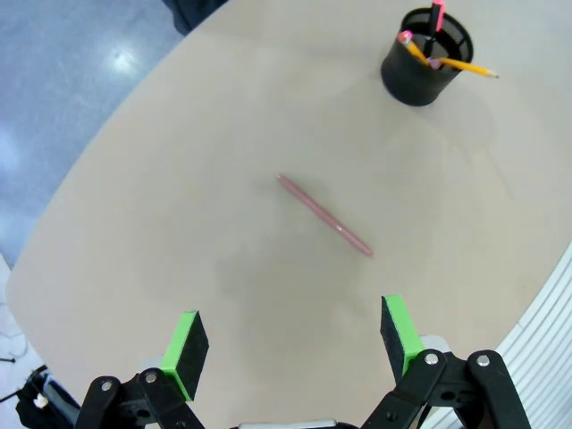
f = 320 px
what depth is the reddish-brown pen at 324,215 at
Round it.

I'd say 0.37 meters.

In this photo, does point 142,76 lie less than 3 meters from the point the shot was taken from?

yes

